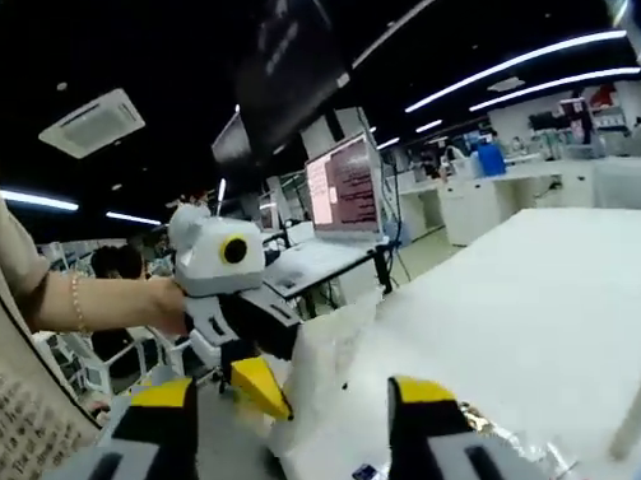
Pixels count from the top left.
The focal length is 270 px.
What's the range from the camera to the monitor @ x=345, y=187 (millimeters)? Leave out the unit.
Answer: 649
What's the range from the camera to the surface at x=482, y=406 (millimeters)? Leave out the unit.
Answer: 216
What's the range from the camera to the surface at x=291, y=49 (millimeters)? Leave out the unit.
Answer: 461
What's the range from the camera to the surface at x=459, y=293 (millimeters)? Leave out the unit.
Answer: 492
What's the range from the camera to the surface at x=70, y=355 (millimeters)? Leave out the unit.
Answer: 1576
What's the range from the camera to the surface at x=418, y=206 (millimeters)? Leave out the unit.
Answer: 3713
